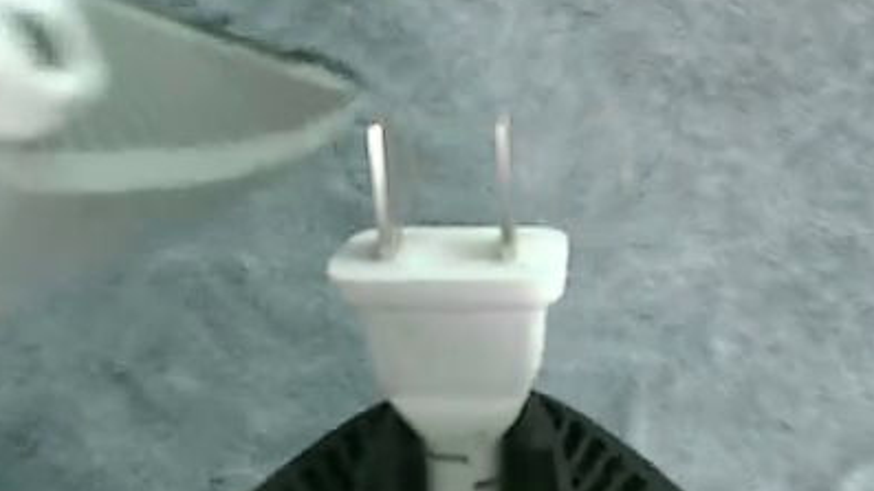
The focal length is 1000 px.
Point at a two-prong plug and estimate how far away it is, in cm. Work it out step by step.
Location: (445, 293)
Endpoints: (353, 307), (543, 355)
Size in the image = sqrt((543 - 353)^2 + (355 - 307)^2) = 196 px
Actual size ≈ 2.3 cm
Distance from the camera = focal length * actual size / size in the image = 1000 * 2.3 / 196 = 11.7 cm
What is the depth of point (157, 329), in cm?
20.0
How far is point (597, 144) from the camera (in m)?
0.241
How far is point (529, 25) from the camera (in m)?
0.252
